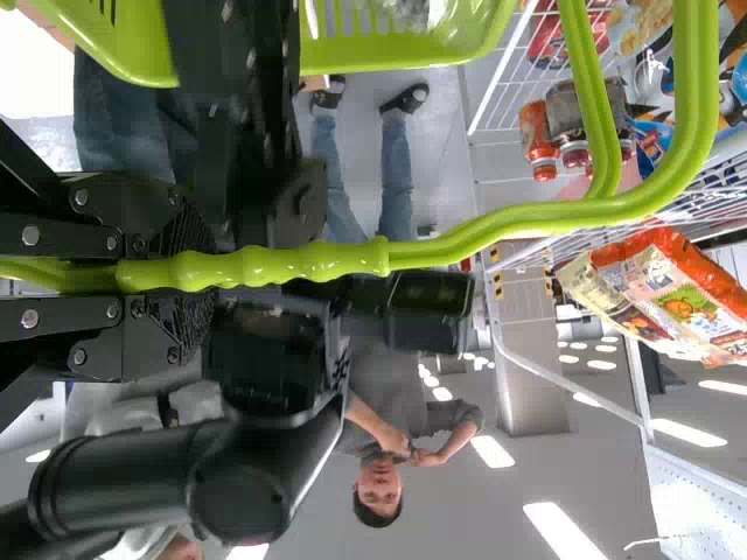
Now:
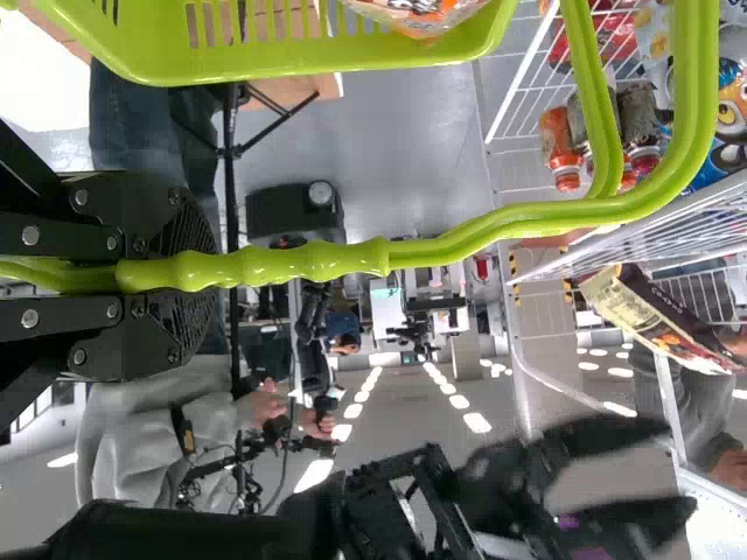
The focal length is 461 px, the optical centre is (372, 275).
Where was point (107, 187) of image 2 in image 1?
on the gripper
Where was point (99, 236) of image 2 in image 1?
on the gripper
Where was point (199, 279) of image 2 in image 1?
moved
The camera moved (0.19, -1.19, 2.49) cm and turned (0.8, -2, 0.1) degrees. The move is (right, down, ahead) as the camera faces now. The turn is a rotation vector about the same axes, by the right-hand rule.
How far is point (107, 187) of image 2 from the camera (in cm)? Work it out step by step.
Same point in image 1: it moves with the camera, so can't triangulate
Depth ≈ 14.0 cm
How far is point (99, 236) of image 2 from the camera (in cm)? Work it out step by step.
Same point in image 1: it moves with the camera, so can't triangulate
Depth ≈ 13.5 cm
